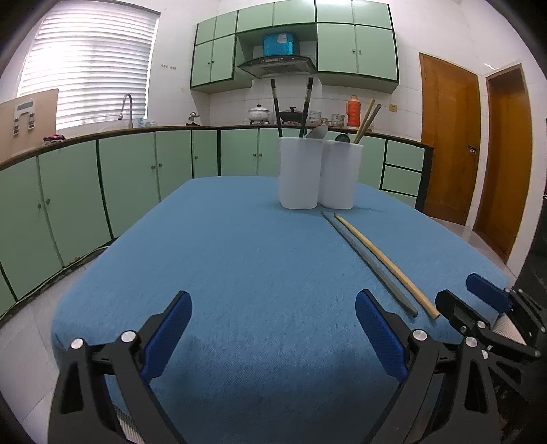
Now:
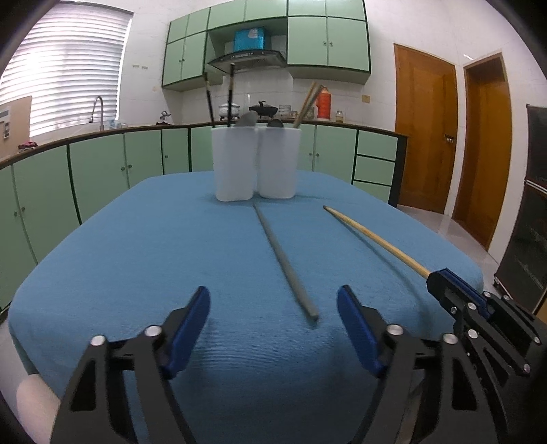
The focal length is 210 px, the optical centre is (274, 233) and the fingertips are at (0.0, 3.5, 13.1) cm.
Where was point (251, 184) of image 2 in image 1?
[316, 194]
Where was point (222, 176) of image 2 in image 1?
[286, 185]
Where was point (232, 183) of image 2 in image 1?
[297, 192]
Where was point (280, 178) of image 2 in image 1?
[342, 190]
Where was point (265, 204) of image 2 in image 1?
[331, 213]
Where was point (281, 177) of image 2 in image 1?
[343, 189]
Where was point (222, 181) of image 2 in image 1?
[285, 189]
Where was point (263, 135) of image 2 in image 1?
[330, 148]
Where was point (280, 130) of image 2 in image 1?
[346, 145]
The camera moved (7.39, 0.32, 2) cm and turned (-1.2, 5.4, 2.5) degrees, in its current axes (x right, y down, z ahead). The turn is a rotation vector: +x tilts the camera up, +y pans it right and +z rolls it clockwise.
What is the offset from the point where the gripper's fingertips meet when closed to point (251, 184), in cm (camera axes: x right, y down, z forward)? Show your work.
Same point in image 1: (316, 194)
Lens distortion: small
With the camera's turn undone = (316, 194) rotated by (1.2, -5.4, -2.5) degrees = (294, 189)
Parallax in x = 294 - 251 = 43 px
Pixels from centre = 294 - 274 = 20 px
Depth = (focal length × move right - pixels from centre × move ahead) / parallax = (210 × 7.39 - 20 × 2) / 43 = (1551.9 - 40) / 43 = 1511.9 / 43 = 35.2 cm
Right of the camera = (x - centre x) × depth / focal length = (251 - 274) × 35.2 / 210 = -3.9 cm
Down from the camera = (y - centre y) × depth / focal length = (184 - 233) × 35.2 / 210 = -8.2 cm
From the fingertips = (right, down, depth) - fingertips = (-3.9, -8.2, 35.2) - (0.0, 3.5, 13.1) = (-3.9, -11.7, 22.1) cm
Would the fingertips close on that exact spot? no
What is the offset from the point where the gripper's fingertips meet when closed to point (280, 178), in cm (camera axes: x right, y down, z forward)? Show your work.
Same point in image 1: (342, 190)
Lens distortion: too large to triangulate
Estimated depth ≈ 34.1 cm
Right of the camera = (x - centre x) × depth / focal length = (280 - 274) × 34.1 / 210 = 1.0 cm
Down from the camera = (y - centre y) × depth / focal length = (178 - 233) × 34.1 / 210 = -8.9 cm
From the fingertips = (right, down, depth) - fingertips = (1.0, -8.9, 34.1) - (0.0, 3.5, 13.1) = (1.0, -12.4, 21.0) cm
Would the fingertips close on that exact spot? no
